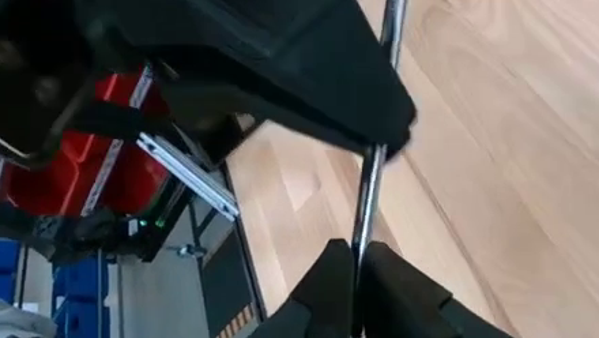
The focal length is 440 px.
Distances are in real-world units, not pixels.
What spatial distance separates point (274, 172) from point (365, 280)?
39.5cm

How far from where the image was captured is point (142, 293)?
102.07 inches

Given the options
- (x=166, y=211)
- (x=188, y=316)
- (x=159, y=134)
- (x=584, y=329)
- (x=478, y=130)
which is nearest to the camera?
(x=584, y=329)

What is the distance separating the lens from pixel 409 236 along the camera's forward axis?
1.033ft

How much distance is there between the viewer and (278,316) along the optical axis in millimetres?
66

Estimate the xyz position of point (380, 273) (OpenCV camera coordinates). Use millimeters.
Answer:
(16, 20, 83)

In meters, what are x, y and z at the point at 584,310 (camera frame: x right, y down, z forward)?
(0.145, 0.072, 0.215)

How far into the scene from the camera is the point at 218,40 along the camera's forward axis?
0.355 ft

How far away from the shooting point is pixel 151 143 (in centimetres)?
53.5

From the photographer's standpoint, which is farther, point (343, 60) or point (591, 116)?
point (591, 116)

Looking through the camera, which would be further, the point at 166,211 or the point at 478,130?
the point at 166,211

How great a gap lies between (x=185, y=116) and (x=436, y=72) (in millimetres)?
223

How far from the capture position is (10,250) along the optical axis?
105.31 inches

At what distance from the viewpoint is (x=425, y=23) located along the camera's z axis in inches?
13.25

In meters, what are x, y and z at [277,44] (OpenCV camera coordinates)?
(-0.005, -0.030, 0.107)

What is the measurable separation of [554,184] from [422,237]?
3.76 inches

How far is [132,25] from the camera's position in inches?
4.39

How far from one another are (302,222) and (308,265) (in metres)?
0.041

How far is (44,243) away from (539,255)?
61.1 centimetres

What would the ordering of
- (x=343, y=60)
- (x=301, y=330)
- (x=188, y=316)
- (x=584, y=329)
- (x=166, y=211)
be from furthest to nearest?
(x=188, y=316)
(x=166, y=211)
(x=584, y=329)
(x=343, y=60)
(x=301, y=330)

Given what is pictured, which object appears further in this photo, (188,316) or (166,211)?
(188,316)

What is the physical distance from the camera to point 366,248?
0.097m

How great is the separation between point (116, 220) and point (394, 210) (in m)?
0.496
